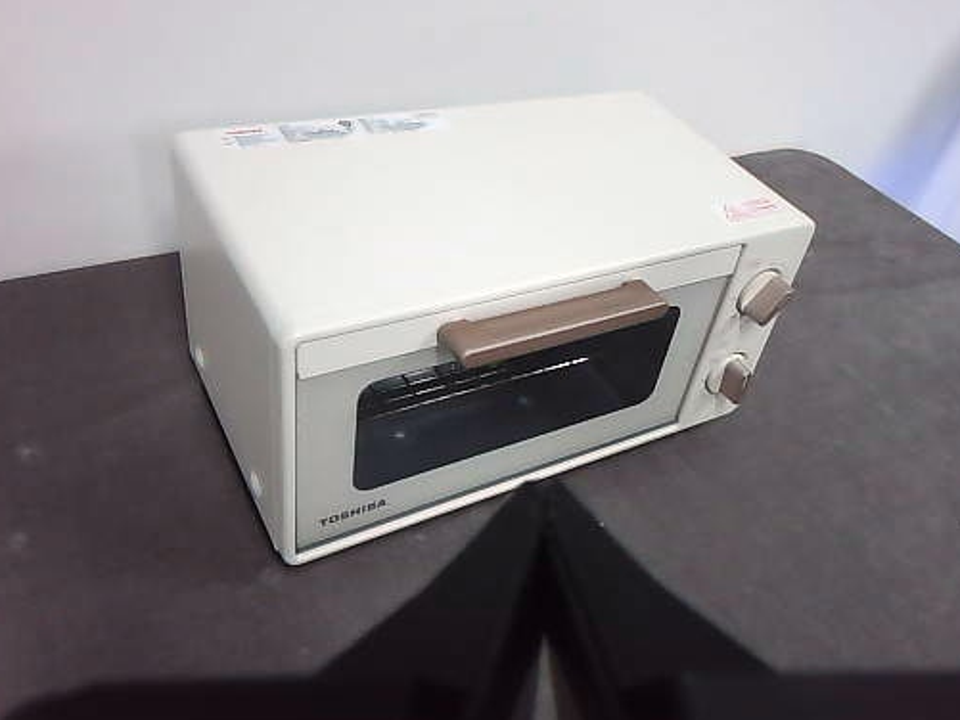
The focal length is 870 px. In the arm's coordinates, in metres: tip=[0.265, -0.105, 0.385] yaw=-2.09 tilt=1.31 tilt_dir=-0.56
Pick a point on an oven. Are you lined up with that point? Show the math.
Oven: at (491, 324)
Where the gripper would land if it went straight down: below the picture
Gap right in the picture ≈ -0.002 m
Gap up in the picture ≈ 0.294 m
Picture right, in the arm's axes = (cos(yaw), sin(yaw)) = (cos(-2.09), sin(-2.09)) = (-0.496, -0.868)
Picture up, in the arm's axes = (-sin(yaw), cos(yaw)) = (0.868, -0.496)
Move = gap right × picture right + gap up × picture up = -0.002 × (-0.496, -0.868) + 0.294 × (0.868, -0.496) = (0.256, -0.144) m
Goal = tip + move = (0.265, -0.105) + (0.256, -0.144) = (0.521, -0.249) m
Length of the move = √(0.256² + (-0.144)²) = 0.294 m
Lined up (within 0.02 m)? 0.294 ≥ 0.02, so no
